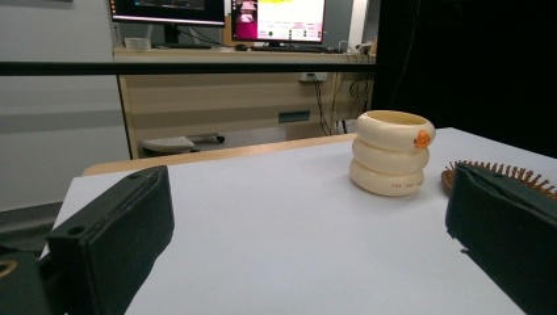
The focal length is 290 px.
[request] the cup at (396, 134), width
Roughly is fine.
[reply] About 10 cm
